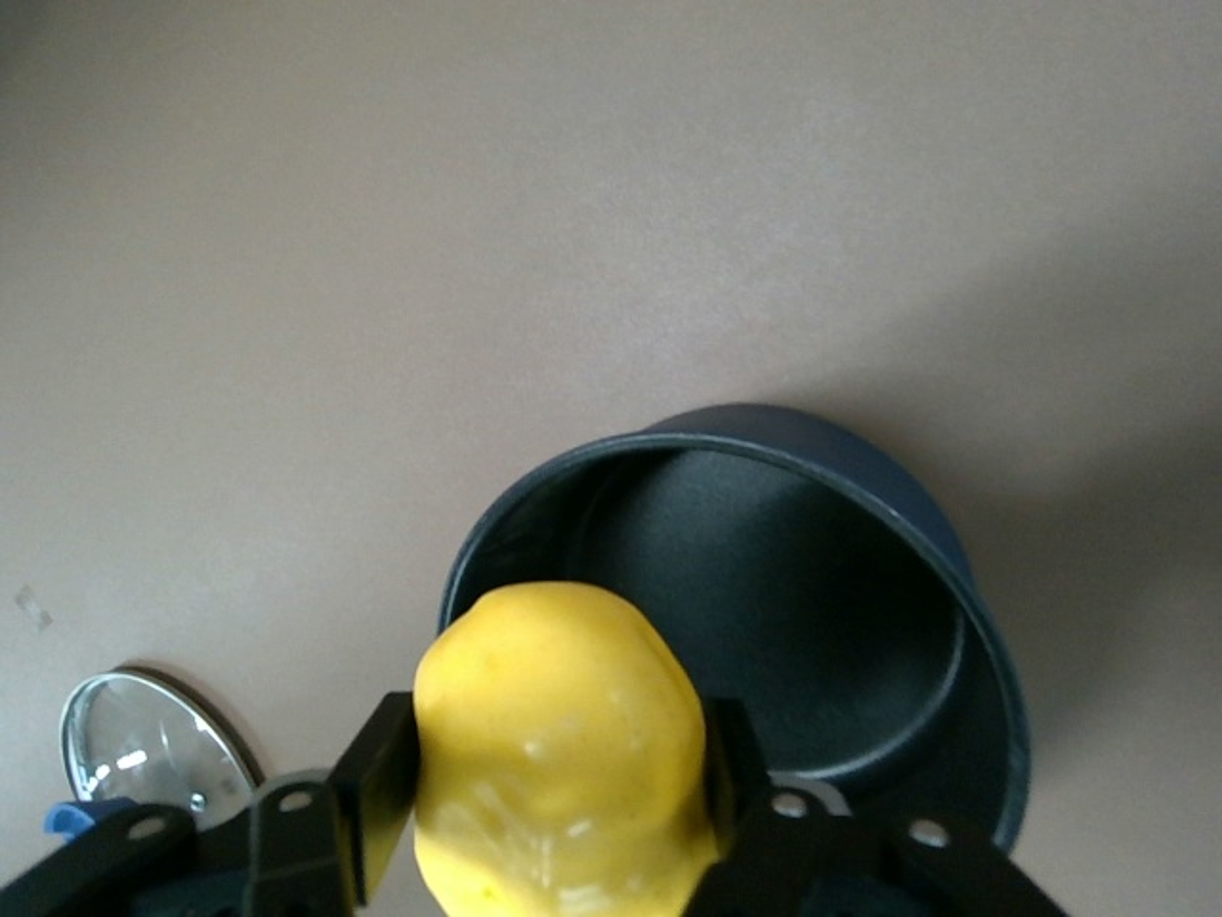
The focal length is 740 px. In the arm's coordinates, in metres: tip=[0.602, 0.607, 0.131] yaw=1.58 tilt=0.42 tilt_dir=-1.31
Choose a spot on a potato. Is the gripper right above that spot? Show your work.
Potato: pixel (558, 746)
Where the gripper would land: (567, 730)
Gap right in the image ≈ 0.012 m
Gap up in the image ≈ 0.016 m (measured parallel to the ground, though from here the point appears below the landing spot)
Image right, in the arm's axes = (cos(yaw), sin(yaw)) = (cos(1.58), sin(1.58)) = (-0.009, 1.000)
Image up, in the arm's axes = (-sin(yaw), cos(yaw)) = (-1.000, -0.009)
Move = gap right × image right + gap up × image up = 0.012 × (-0.009, 1.000) + 0.016 × (-1.000, -0.009) = (-0.016, 0.012) m
Goal = tip + move = (0.602, 0.607) + (-0.016, 0.012) = (0.586, 0.619) m
Length of the move = √((-0.016)² + 0.012²) = 0.02000 m
Lined up (within 0.02 m)? 0.02000 ≥ 0.02, so no
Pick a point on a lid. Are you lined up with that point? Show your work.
Lid: pixel (144, 736)
Where the gripper would land: (567, 730)
Gap right in the image ≈ -0.336 m
Gap up in the image ≈ -0.153 m
Image right, in the arm's axes = (cos(yaw), sin(yaw)) = (cos(1.58), sin(1.58)) = (-0.009, 1.000)
Image up, in the arm's axes = (-sin(yaw), cos(yaw)) = (-1.000, -0.009)
Move = gap right × image right + gap up × image up = -0.336 × (-0.009, 1.000) + (-0.153) × (-1.000, -0.009) = (0.156, -0.335) m
Goal = tip + move = (0.602, 0.607) + (0.156, -0.335) = (0.758, 0.272) m
Length of the move = √(0.156² + (-0.335)²) = 0.370 m
Lined up (within 0.02 m)? 0.370 ≥ 0.02, so no
